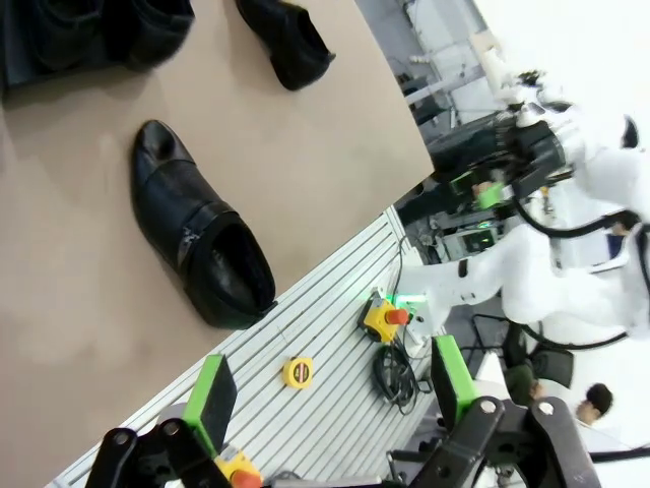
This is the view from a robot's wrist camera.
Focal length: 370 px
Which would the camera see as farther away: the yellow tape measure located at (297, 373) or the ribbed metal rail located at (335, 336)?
the ribbed metal rail

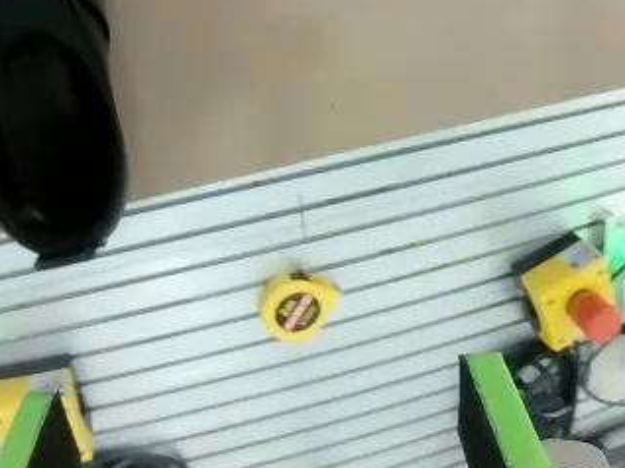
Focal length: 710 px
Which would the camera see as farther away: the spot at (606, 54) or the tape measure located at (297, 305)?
the tape measure located at (297, 305)

